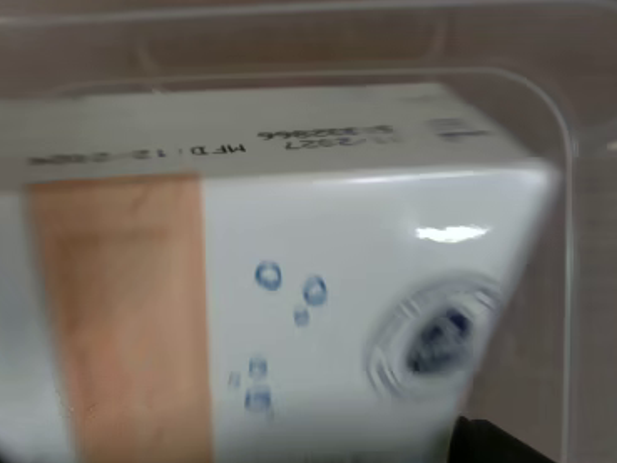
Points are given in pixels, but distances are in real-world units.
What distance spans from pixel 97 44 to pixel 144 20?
1.8 centimetres

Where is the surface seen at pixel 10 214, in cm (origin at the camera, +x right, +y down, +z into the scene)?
(-3.3, -0.2, 5.8)

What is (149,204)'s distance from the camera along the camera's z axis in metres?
0.059

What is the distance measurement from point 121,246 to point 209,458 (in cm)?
2.9

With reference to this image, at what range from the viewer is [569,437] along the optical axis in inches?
7.37

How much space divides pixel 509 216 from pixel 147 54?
0.497 feet

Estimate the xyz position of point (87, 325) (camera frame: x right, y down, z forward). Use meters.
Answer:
(-0.026, 0.011, 0.061)

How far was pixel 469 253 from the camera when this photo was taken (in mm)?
64

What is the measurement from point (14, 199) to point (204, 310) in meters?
0.025

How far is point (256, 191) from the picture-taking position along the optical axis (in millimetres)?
60

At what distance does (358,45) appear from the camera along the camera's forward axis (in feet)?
0.596

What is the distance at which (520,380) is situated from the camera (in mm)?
186

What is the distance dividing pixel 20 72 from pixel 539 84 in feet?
0.571

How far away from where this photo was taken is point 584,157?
18.3cm

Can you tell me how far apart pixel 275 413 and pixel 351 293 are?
1.8 cm

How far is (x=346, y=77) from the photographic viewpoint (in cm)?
18.3

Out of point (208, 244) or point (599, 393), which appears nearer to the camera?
point (208, 244)

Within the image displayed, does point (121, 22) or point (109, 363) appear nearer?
point (109, 363)

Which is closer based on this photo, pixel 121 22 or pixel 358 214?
pixel 358 214

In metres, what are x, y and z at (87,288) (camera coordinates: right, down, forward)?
(-0.025, 0.006, 0.060)

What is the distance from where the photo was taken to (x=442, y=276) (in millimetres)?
64
